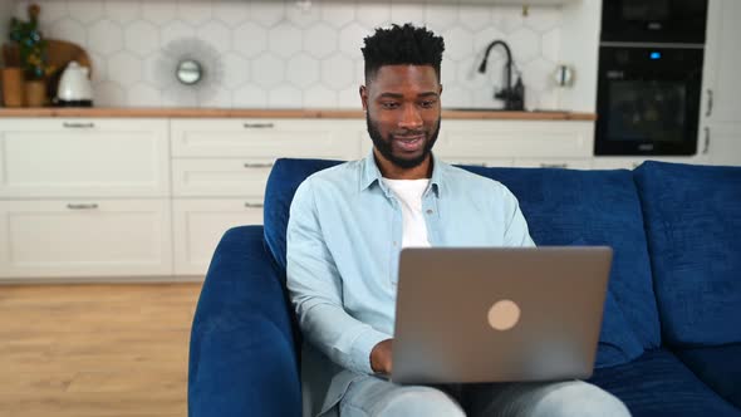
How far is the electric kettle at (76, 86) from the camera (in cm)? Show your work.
Opposite edges: (74, 60), (74, 106)
Physical size: about 23.9 cm
Size in the image = 106 - 60 = 46 px
Focal length: about 770 px
Depth = focal length * physical size / size in the image = 770 * 23.9 / 46 = 400.1 cm
